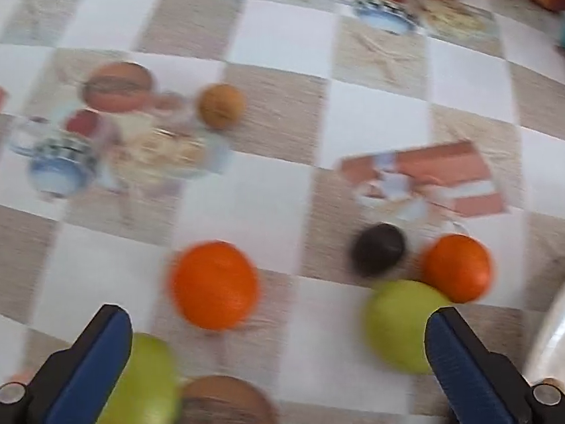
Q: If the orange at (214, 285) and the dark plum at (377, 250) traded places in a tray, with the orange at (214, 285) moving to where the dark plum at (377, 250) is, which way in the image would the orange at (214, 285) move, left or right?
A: right
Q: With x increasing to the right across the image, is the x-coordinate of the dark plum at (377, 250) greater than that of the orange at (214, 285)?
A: yes
